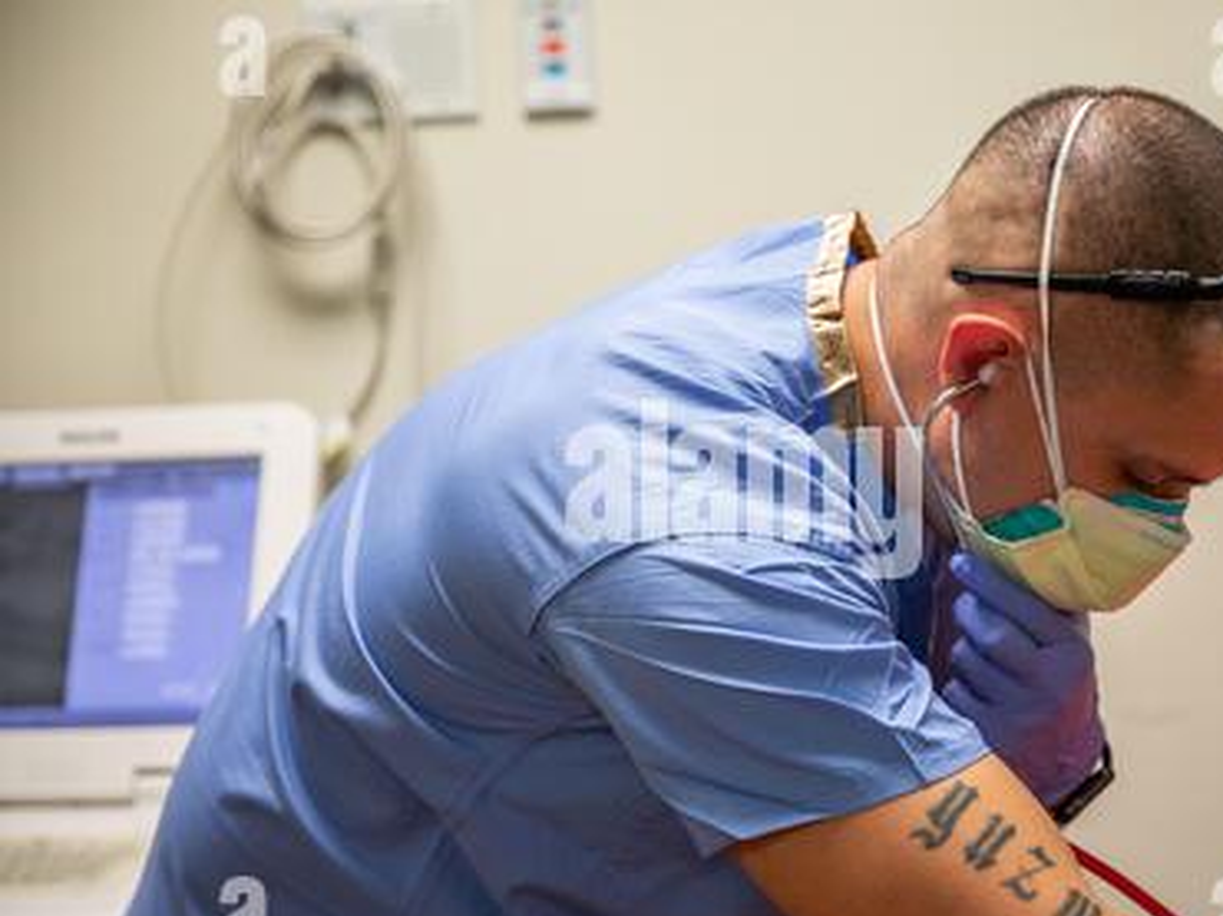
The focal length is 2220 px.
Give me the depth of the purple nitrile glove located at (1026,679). Maybe 104.8 centimetres.
